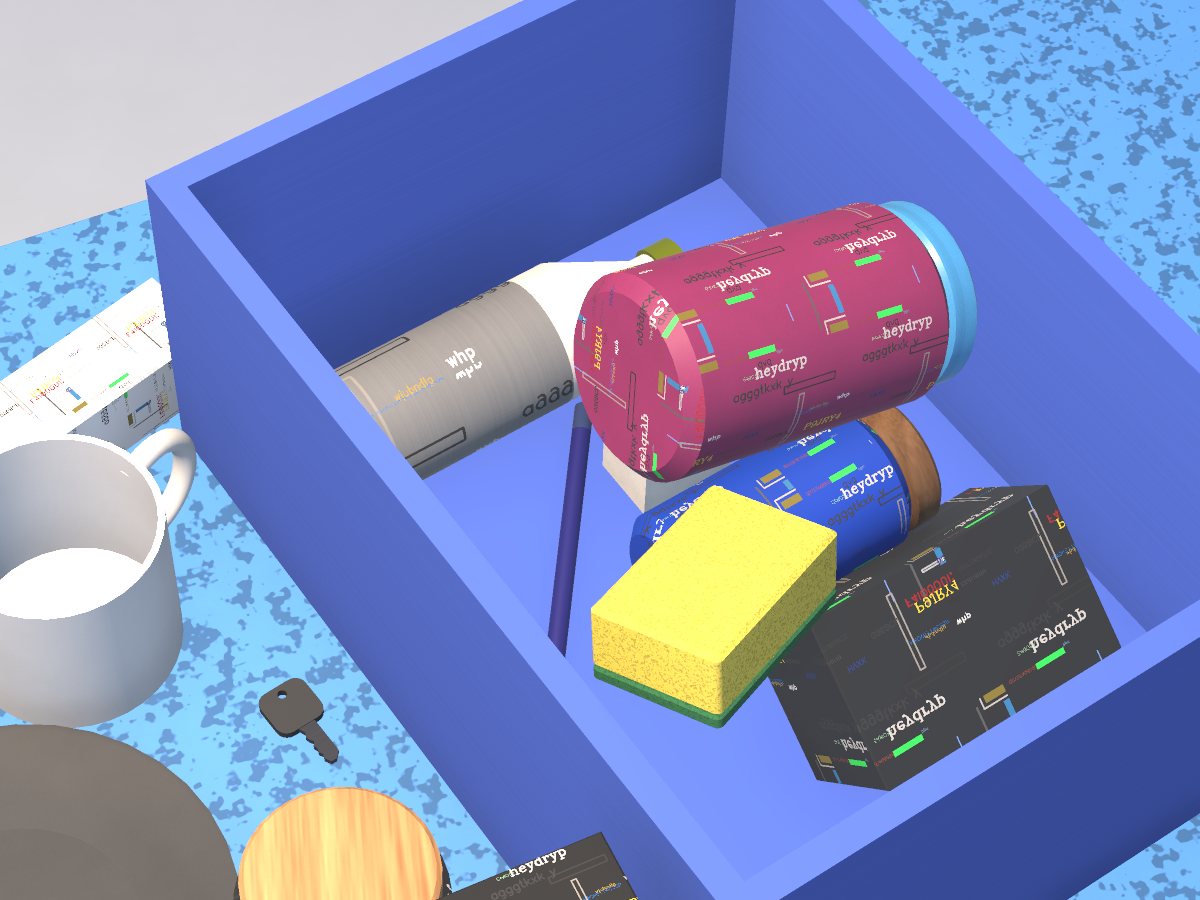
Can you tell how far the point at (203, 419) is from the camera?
1.299 meters
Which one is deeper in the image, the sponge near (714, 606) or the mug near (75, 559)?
the mug
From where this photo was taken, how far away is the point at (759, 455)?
1.205 meters
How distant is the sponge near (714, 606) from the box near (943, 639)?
0.139 meters
